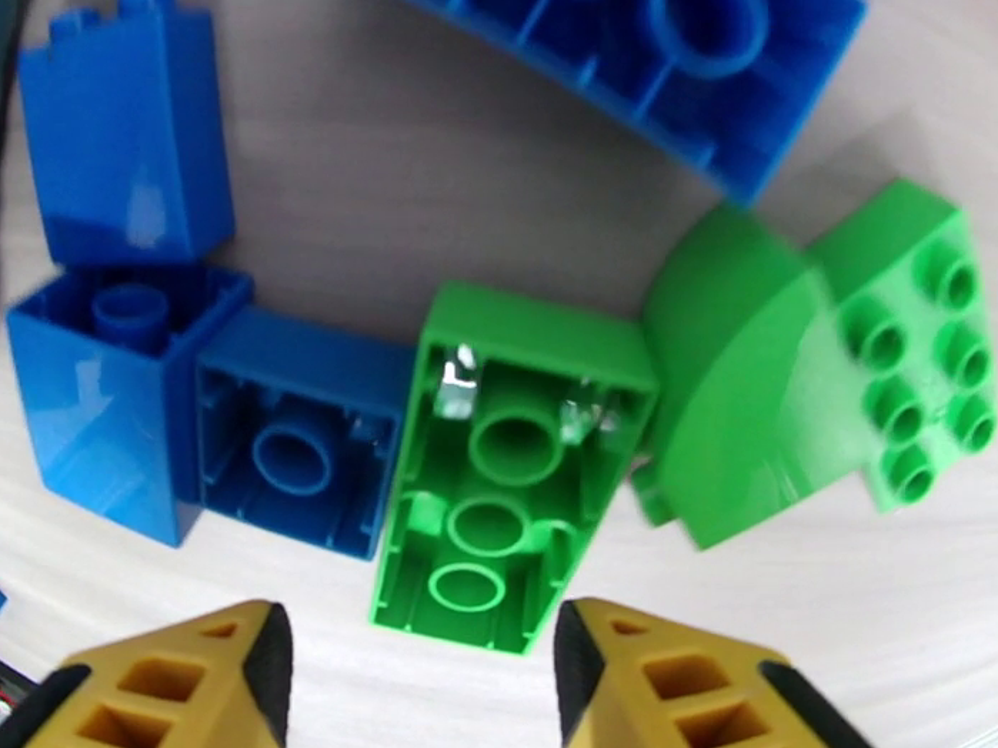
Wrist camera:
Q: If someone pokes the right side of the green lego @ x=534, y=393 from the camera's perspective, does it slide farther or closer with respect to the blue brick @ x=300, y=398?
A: closer
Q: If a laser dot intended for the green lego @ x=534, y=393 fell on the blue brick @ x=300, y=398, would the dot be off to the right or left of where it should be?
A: left
